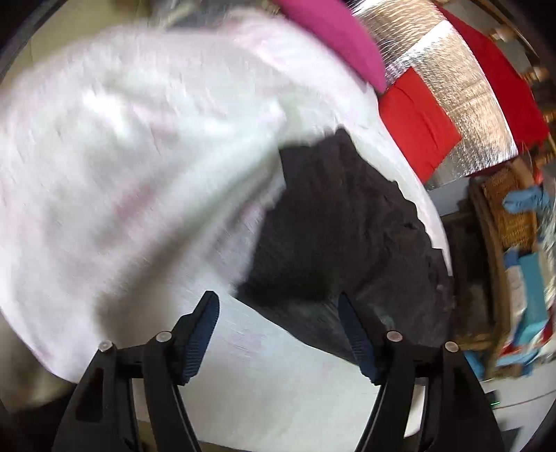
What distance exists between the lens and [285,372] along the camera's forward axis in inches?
7.00

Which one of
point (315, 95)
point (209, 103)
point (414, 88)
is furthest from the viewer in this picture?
point (414, 88)

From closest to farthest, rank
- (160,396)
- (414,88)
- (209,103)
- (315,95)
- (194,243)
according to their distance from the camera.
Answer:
1. (160,396)
2. (194,243)
3. (209,103)
4. (315,95)
5. (414,88)

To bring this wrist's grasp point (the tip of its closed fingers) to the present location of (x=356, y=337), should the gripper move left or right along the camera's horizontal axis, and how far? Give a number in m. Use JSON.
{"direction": "right", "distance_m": 0.037}

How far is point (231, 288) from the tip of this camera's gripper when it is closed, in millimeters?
55

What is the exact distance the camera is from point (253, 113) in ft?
0.796

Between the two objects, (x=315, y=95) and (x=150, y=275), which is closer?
(x=150, y=275)

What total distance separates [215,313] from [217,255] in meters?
0.071

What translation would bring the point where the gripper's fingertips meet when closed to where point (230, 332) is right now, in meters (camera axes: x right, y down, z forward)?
(-0.038, 0.043, 0.031)

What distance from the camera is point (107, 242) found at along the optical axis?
0.410 feet

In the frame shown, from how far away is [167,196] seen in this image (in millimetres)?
160

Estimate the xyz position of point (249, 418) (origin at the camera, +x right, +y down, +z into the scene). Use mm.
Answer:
(-26, 173, 150)

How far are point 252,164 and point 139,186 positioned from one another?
118 mm

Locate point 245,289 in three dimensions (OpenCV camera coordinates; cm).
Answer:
(-2.6, 4.2, 17.2)

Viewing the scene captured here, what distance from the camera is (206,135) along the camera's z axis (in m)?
0.200

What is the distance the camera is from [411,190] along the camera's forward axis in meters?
0.515

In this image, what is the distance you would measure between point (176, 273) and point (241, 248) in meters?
0.062

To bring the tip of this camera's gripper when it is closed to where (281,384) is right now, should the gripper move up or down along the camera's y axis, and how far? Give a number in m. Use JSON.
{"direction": "down", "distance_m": 0.107}

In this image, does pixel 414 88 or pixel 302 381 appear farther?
pixel 414 88

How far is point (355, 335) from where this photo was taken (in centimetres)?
8.7

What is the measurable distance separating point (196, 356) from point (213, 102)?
27.3 centimetres

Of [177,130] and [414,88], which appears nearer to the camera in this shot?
[177,130]

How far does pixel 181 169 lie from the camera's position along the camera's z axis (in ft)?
0.571

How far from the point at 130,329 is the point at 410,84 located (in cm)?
105.3

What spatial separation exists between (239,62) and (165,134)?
26.4cm

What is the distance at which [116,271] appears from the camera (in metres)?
0.121

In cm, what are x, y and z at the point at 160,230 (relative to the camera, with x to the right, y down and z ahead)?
(-9.1, -0.6, 14.9)
